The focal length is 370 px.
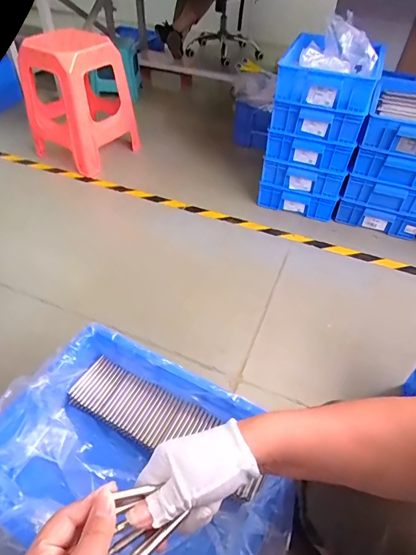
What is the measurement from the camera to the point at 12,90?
1.791 meters

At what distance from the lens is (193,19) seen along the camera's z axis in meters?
1.900

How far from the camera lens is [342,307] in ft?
4.020

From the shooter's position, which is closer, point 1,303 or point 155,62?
point 1,303

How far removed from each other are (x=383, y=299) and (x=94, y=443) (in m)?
0.989

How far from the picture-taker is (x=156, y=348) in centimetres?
102.2

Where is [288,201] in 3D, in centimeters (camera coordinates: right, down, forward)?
(30.0, -28.1, 138.1)

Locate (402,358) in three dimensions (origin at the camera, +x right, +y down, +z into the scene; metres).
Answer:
(0.577, 0.240, 1.102)

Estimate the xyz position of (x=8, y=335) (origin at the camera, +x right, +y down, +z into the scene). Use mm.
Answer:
(-548, 158, 1022)

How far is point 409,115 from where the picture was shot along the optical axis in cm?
126.7

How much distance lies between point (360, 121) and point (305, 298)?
56.2cm

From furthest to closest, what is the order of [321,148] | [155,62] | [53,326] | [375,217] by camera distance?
[155,62] → [375,217] → [321,148] → [53,326]

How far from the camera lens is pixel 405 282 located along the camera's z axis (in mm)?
1231

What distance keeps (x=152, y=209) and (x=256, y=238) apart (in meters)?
0.408

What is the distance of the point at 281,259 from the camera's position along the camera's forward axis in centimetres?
127.3

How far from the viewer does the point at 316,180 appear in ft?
4.223

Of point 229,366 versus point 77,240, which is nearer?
point 229,366

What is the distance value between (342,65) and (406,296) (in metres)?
0.742

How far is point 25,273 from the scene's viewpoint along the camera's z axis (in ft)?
3.886

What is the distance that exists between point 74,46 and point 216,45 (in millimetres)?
1199

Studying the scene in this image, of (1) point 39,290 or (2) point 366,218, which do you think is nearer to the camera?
(1) point 39,290

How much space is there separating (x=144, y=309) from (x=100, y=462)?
43.1cm

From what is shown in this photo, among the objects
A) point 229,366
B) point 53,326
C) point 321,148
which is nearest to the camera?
point 229,366
